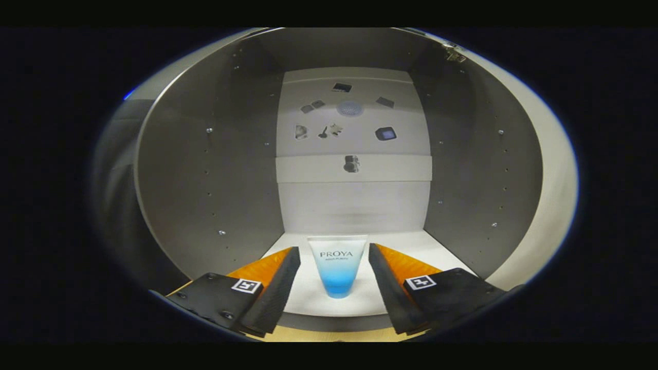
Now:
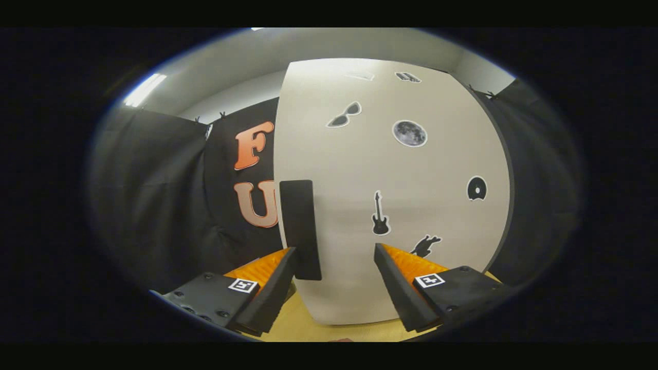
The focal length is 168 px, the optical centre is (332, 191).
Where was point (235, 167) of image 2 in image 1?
hidden
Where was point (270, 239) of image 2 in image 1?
hidden
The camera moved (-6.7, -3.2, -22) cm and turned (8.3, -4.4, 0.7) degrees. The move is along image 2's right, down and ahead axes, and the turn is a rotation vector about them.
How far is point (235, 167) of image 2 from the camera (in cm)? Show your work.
Match in image 1: hidden, so can't triangulate
Depth by eye: about 96.5 cm
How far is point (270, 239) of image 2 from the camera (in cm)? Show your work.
Match in image 1: hidden, so can't triangulate
Depth by eye: about 91.9 cm
